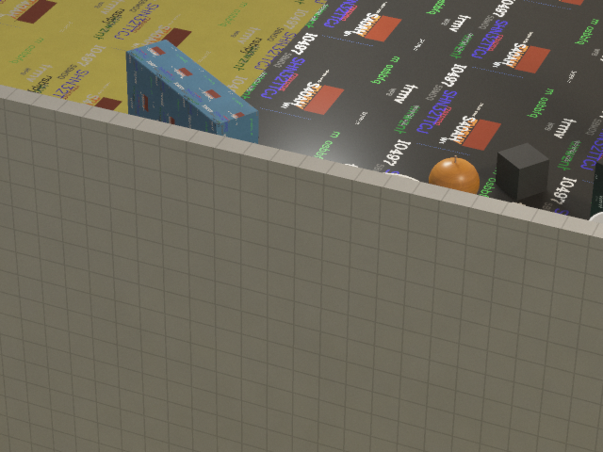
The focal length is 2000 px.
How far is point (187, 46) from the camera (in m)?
4.84
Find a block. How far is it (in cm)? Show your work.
Location: (522, 171)
Opposite edges: (522, 144), (522, 198)
Size in the image = 198 - 144 = 54 px
True size ≈ 7.2 cm
Distance from the camera = focal length * true size / size in the image = 2000 * 7.2 / 54 = 266.7 cm
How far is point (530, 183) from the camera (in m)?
2.56
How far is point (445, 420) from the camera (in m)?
1.71
